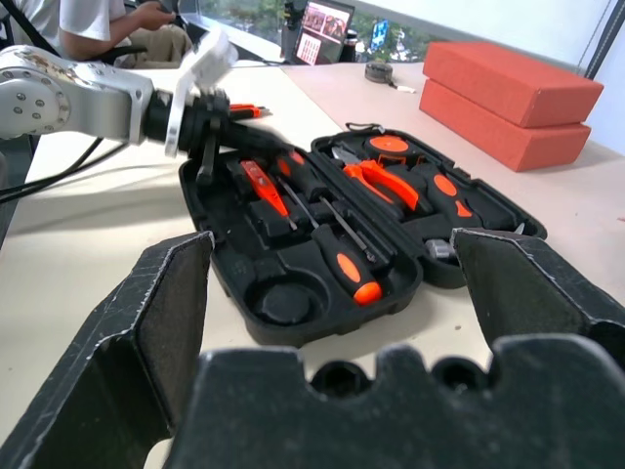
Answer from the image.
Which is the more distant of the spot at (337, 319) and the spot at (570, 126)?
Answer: the spot at (570, 126)
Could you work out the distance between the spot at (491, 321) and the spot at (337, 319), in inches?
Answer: 7.2 inches
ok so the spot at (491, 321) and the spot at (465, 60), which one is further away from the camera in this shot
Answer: the spot at (465, 60)
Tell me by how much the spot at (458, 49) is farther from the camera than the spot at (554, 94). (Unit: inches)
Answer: 4.6 inches
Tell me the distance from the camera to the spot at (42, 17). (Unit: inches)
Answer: 40.3 inches
